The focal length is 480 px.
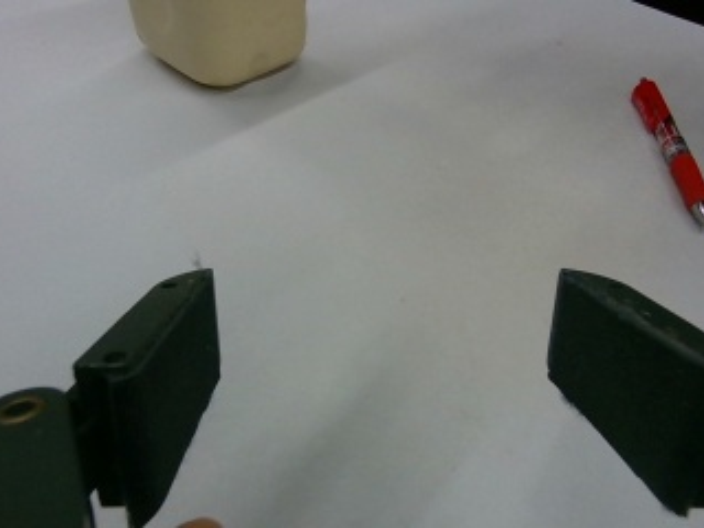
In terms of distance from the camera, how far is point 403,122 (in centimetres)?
27.6

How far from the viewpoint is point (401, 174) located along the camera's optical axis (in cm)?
24.4

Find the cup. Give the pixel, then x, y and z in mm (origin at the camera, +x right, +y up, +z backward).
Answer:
(221, 36), at (-68, 118, -244)

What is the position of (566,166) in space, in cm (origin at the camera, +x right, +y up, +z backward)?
(11.9, 5.5, -26.7)

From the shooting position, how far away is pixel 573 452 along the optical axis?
0.16 meters

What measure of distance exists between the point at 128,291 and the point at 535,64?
316mm

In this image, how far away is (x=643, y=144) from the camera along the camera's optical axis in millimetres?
293

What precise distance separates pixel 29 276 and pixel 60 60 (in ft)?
0.56

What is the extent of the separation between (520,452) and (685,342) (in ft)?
0.32

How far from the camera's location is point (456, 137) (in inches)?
10.72

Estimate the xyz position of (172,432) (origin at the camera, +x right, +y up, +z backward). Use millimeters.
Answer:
(-29, -27, -75)

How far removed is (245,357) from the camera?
16.5cm

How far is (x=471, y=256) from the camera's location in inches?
8.35

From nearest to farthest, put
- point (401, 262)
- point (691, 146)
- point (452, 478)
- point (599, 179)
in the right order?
1. point (452, 478)
2. point (401, 262)
3. point (599, 179)
4. point (691, 146)

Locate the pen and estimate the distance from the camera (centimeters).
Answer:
[674, 150], 27.2 centimeters

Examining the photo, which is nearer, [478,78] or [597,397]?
[597,397]

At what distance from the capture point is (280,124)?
0.854ft

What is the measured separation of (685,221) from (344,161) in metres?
0.18

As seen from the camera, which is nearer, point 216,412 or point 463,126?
point 216,412
